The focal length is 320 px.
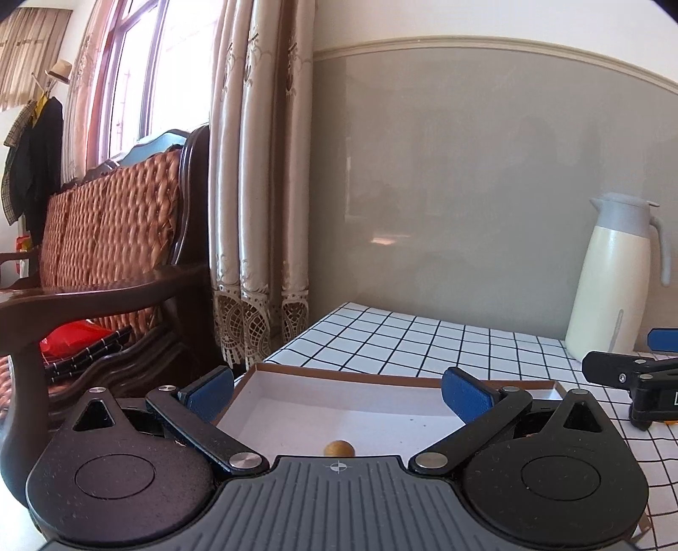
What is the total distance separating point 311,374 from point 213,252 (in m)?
0.427

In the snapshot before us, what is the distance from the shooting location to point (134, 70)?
1.190 meters

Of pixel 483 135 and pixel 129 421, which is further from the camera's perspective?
pixel 483 135

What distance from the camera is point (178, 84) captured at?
0.964 m

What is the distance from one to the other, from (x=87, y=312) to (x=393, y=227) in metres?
0.572

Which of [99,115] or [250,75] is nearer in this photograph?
[250,75]

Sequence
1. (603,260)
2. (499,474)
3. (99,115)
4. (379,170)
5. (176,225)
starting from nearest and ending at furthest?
1. (499,474)
2. (603,260)
3. (379,170)
4. (176,225)
5. (99,115)

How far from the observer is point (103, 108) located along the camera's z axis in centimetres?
117.4

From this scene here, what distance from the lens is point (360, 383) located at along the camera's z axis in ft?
0.995

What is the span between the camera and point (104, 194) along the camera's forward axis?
830mm

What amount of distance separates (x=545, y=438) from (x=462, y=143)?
1.849ft

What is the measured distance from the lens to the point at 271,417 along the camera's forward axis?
0.968 feet

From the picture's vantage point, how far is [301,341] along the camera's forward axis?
469 millimetres

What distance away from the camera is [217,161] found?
549 mm

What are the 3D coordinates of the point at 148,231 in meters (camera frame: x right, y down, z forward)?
(-0.458, -0.148, 0.658)

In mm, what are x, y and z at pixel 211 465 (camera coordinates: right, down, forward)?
(-29, 39, 60)

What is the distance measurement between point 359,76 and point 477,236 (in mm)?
403

